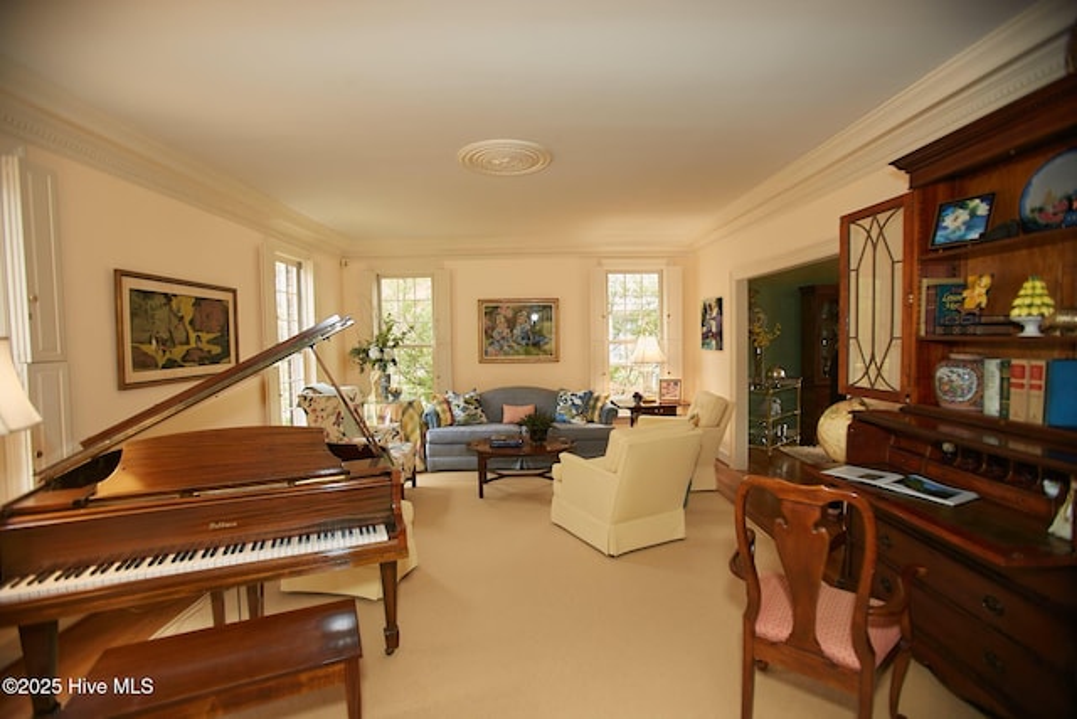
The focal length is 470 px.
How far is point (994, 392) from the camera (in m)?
1.966
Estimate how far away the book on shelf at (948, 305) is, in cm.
222.9
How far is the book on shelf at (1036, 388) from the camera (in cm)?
179.3
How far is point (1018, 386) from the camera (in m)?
1.867
